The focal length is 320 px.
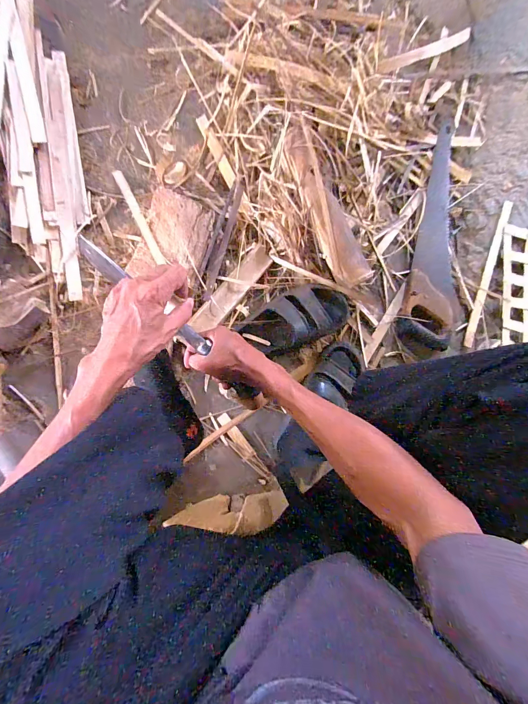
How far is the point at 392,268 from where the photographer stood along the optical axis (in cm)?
67.3

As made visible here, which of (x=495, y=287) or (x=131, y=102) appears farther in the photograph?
(x=495, y=287)

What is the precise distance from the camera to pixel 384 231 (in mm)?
658

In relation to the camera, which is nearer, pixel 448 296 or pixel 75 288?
pixel 75 288

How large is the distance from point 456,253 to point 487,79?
397 millimetres

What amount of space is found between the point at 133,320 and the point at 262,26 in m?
0.677

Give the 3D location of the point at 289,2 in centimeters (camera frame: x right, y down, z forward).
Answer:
(5.1, -70.1, 63.5)

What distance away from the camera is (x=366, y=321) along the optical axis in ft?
2.143

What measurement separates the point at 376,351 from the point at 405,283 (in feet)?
0.517

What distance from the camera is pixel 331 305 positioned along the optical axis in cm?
63.3

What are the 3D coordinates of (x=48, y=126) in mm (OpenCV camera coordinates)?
(-391, -409, 575)

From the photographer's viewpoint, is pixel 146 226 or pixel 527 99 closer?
pixel 146 226

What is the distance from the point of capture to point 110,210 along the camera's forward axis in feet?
1.989

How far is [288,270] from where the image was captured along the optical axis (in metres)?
0.637

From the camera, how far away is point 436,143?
676 mm

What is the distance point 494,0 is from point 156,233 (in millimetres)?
930

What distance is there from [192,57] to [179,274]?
1.905ft

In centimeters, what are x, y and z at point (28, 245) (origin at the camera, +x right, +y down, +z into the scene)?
(-42.2, -19.1, 56.8)

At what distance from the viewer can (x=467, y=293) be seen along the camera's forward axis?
68.3cm

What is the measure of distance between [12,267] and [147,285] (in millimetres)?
456

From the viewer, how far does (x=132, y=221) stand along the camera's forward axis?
611 mm
